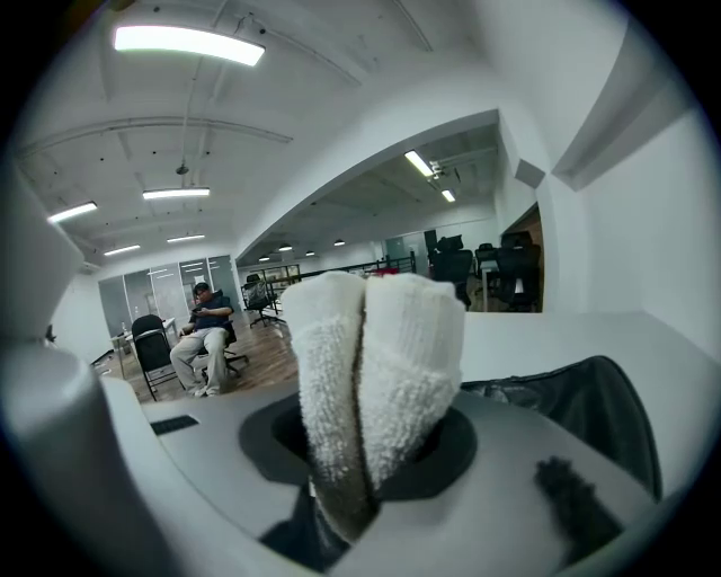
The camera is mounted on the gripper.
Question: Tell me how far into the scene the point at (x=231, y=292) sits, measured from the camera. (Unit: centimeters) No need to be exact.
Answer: 541 cm, roughly.

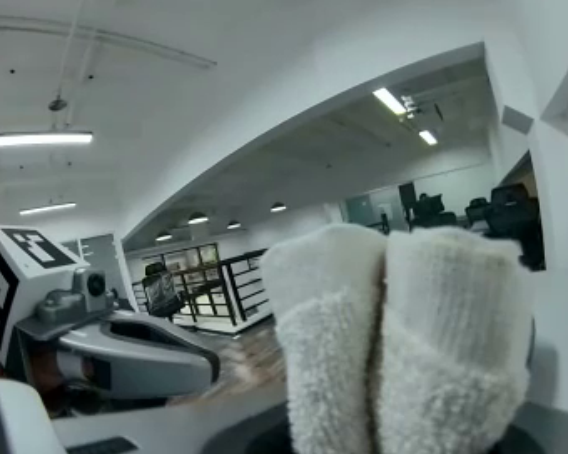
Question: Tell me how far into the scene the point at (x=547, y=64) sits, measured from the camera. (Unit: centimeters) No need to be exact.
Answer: 59 cm, roughly.

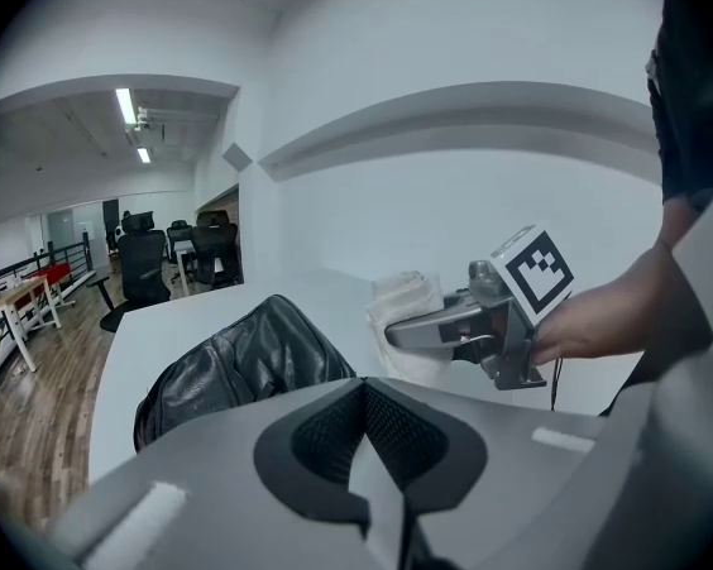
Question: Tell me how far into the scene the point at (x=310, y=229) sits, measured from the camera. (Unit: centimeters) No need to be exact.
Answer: 118 cm, roughly.

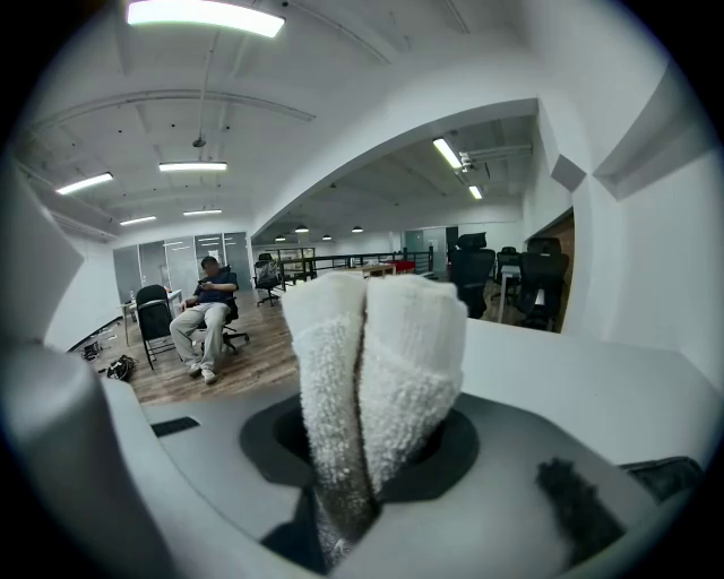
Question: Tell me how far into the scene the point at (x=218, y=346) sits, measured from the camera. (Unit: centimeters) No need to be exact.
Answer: 130 cm, roughly.

